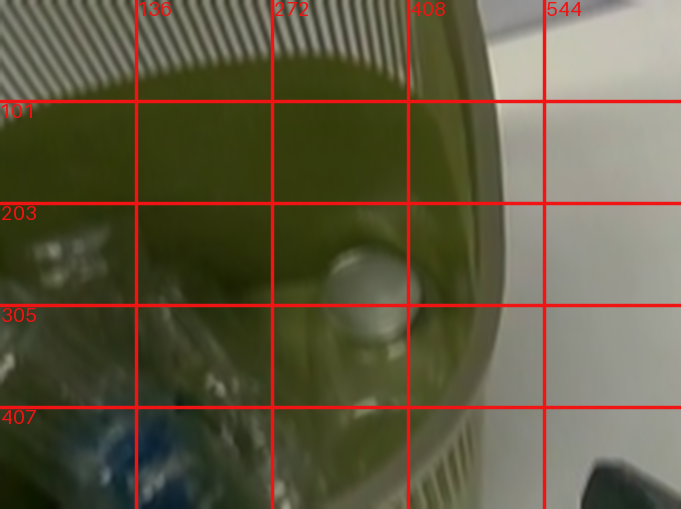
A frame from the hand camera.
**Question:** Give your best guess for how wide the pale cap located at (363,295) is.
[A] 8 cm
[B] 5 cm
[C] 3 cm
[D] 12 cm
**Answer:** [B] 5 cm

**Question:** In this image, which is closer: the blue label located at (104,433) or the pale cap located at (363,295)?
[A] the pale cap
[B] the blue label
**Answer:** [B] the blue label

